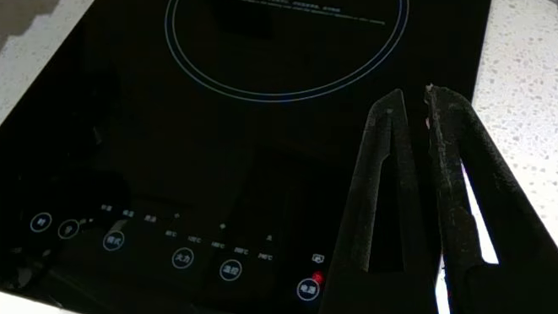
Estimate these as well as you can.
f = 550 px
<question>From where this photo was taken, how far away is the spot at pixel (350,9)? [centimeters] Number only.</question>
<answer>41.5</answer>
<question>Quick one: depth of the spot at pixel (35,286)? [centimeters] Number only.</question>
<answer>34.9</answer>
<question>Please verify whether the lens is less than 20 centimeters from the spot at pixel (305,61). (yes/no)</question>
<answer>No</answer>
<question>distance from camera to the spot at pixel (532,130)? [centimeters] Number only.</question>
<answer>34.2</answer>
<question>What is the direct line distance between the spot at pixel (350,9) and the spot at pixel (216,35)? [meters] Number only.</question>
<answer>0.105</answer>
